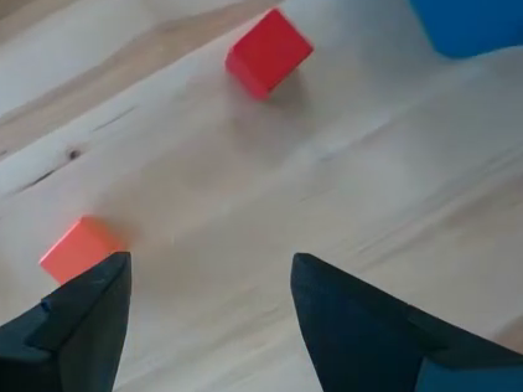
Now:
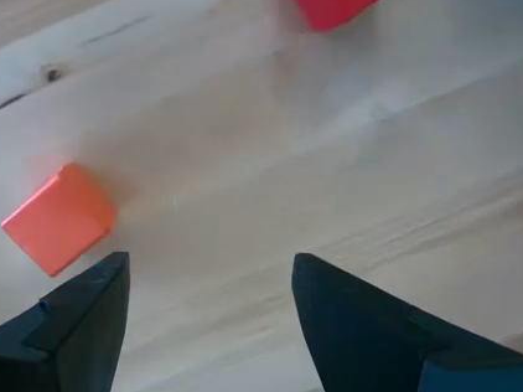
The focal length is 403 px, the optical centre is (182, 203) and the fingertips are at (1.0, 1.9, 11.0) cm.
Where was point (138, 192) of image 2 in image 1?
[143, 232]
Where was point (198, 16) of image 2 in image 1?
[172, 100]
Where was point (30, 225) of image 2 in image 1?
[60, 261]
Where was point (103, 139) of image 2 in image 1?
[112, 195]
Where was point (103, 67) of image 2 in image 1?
[109, 144]
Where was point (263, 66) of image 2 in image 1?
[223, 129]
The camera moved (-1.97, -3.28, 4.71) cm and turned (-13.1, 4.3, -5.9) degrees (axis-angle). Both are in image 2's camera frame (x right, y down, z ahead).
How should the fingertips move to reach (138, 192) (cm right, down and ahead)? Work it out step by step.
Match in image 1: (143, 232)
Lens distortion: small
Corrected for the turn = (143, 232) rotated by (13.1, -4.3, 5.9) degrees = (113, 133)
Disparity in y = 133 - 192 = -59 px
Pixels from centre = 133 - 203 = -70 px
Depth = (focal length * move down - pixels from centre * move ahead) / disparity = (403 * (-3.28) - (-70) * 4.71) / (-59) = (-1321.84 - (-329.7)) / (-59) = -992.14 / (-59) = 16.8 cm
Right of the camera = (x - centre x) * depth / focal length = (138 - 182) * 16.8 / 403 = -1.8 cm
Down from the camera = (y - centre y) * depth / focal length = (192 - 203) * 16.8 / 403 = -0.5 cm
From the fingertips = (right, down, depth) - fingertips = (-1.8, -0.5, 16.8) - (1.0, 1.9, 11.0) = (-2.8, -2.4, 5.8) cm
Between the fingers? no
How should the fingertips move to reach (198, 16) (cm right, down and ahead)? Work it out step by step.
Match in image 1: (172, 100)
Lens distortion: small
Corrected for the turn = (172, 100) rotated by (13.1, -4.3, 5.9) degrees = (156, -9)
Disparity in x = 156 - 198 = -42 px
Pixels from centre = 156 - 182 = -26 px
Depth = (focal length * move right - pixels from centre * move ahead) / disparity = (403 * (-1.97) - (-26) * 4.71) / (-42) = (-793.91 - (-122.46)) / (-42) = -671.45 / (-42) = 16.0 cm
Right of the camera = (x - centre x) * depth / focal length = (198 - 182) * 16.0 / 403 = 0.6 cm
Down from the camera = (y - centre y) * depth / focal length = (16 - 203) * 16.0 / 403 = -7.4 cm
From the fingertips = (right, down, depth) - fingertips = (0.6, -7.4, 16.0) - (1.0, 1.9, 11.0) = (-0.4, -9.3, 5.0) cm
Between the fingers? no
